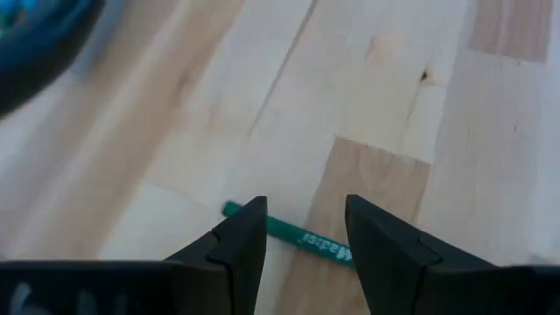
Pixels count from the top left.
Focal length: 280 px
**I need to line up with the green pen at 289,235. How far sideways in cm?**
0.7 cm to the left.

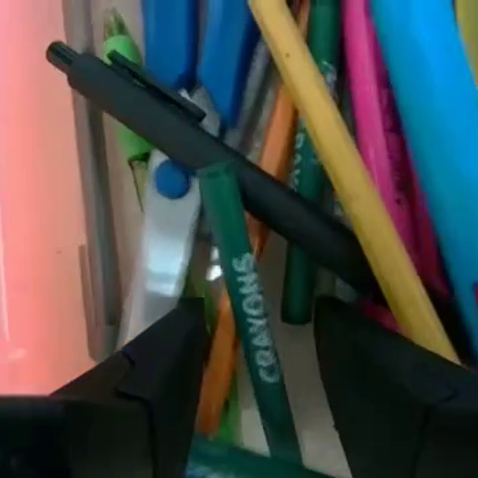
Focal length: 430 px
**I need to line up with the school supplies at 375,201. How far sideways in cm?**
2.0 cm to the right.

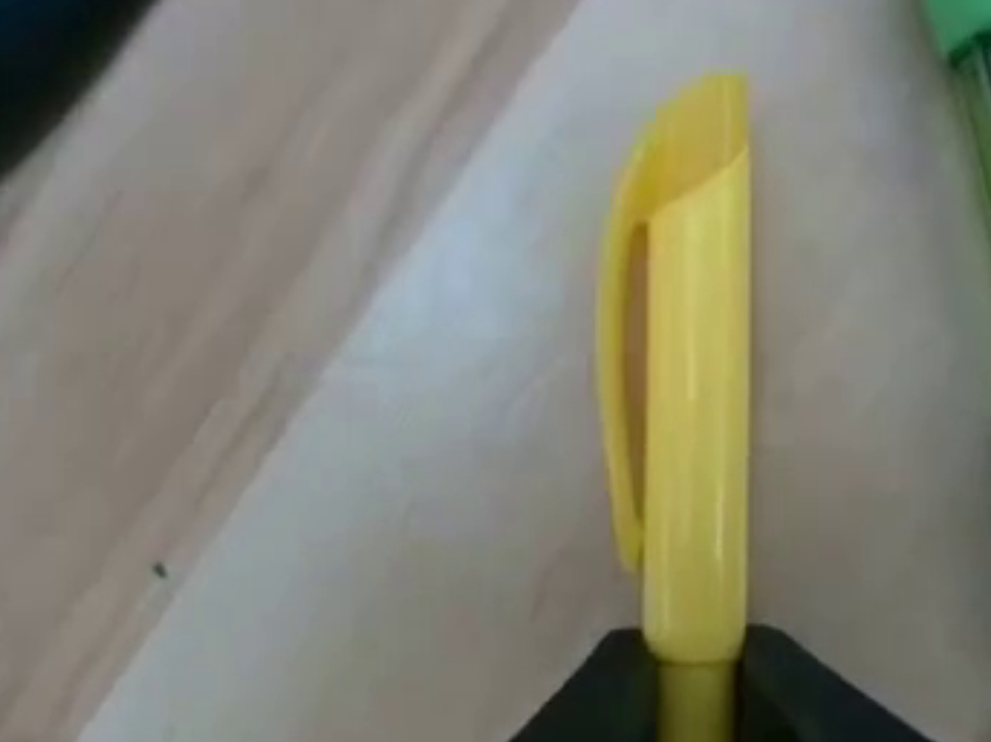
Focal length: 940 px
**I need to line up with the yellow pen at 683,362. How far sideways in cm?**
0.3 cm to the left.

